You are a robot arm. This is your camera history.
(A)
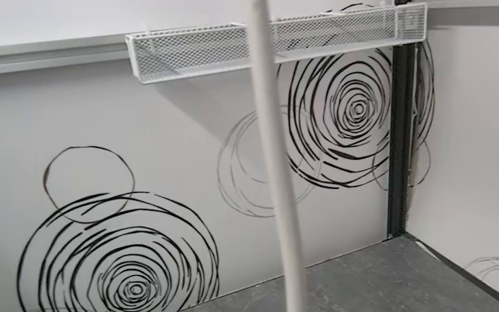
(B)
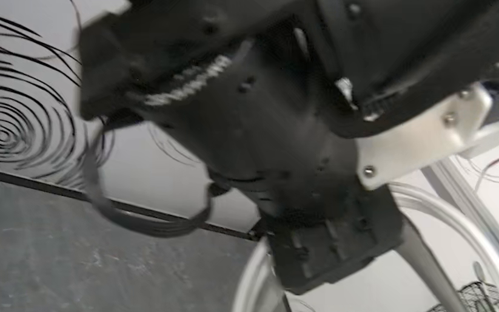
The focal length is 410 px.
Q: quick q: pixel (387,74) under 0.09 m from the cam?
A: No.
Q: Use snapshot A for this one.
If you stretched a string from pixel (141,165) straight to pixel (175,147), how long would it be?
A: Roughly 0.058 m.
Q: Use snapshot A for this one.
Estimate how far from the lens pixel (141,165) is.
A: Roughly 0.672 m.
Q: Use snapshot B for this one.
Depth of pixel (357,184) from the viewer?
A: Roughly 0.190 m.
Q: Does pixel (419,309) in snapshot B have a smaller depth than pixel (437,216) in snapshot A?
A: Yes.
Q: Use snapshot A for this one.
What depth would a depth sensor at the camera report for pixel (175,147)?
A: Roughly 0.681 m.
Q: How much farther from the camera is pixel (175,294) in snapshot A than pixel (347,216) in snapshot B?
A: 0.545 m.
